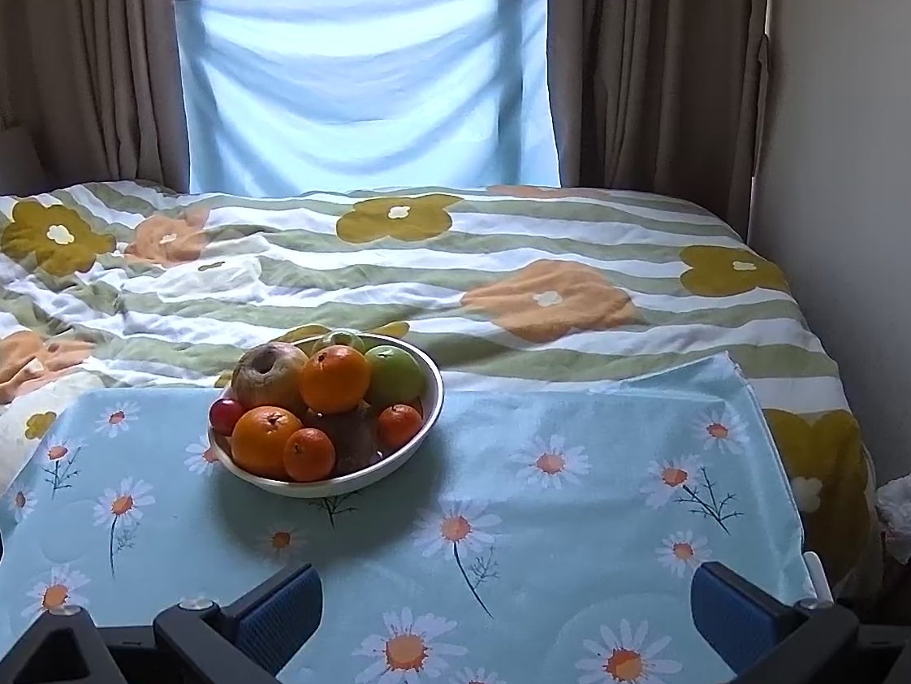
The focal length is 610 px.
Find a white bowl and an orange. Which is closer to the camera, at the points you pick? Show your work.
White bowl: pixel (433, 393), depth ≈ 49.5 cm
Orange: pixel (334, 378), depth ≈ 44.1 cm
Compare the depths: 44.1 < 49.5
Closer to the camera: orange
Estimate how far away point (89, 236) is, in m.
1.19
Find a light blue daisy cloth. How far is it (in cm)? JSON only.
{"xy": [505, 587], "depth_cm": 38.8}
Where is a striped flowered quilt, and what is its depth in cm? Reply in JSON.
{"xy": [49, 298], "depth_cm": 102.3}
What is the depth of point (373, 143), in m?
1.58
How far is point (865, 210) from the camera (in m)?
0.92
